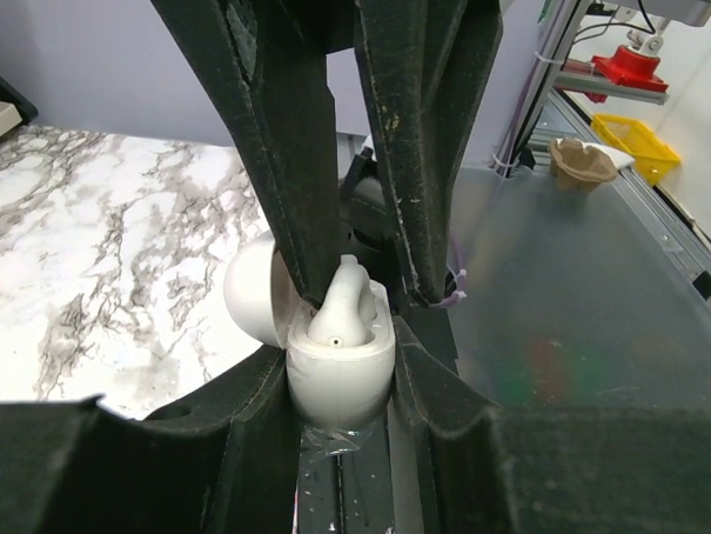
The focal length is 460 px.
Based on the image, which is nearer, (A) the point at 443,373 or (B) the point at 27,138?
(A) the point at 443,373

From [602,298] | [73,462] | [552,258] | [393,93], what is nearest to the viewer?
[73,462]

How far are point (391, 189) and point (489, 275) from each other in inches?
19.76

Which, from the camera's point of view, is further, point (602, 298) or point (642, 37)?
point (642, 37)

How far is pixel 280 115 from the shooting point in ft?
0.307

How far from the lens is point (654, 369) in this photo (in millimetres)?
496

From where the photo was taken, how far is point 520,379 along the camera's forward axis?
456 millimetres

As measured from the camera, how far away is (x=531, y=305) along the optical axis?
0.538 metres

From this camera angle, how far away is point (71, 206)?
526 mm

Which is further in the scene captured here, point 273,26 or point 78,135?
point 78,135

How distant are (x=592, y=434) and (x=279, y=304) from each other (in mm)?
72

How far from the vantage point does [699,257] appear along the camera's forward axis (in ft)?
2.191

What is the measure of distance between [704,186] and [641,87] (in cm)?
143.1

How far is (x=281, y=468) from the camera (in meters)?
0.098

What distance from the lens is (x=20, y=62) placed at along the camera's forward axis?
2.013ft

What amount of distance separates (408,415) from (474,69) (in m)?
0.084

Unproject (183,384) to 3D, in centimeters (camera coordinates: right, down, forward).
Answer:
(-14.6, 10.0, 39.3)

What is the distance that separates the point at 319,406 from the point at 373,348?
16 mm

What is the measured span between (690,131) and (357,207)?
258.5 cm

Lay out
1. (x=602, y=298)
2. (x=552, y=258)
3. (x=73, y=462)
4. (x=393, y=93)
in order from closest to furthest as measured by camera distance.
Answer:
(x=73, y=462) → (x=393, y=93) → (x=602, y=298) → (x=552, y=258)

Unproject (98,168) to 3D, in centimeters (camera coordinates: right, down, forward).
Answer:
(-32.3, -12.3, 58.2)

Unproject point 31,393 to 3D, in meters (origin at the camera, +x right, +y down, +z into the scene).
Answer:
(-0.257, 0.100, 0.365)

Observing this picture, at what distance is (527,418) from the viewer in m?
0.034
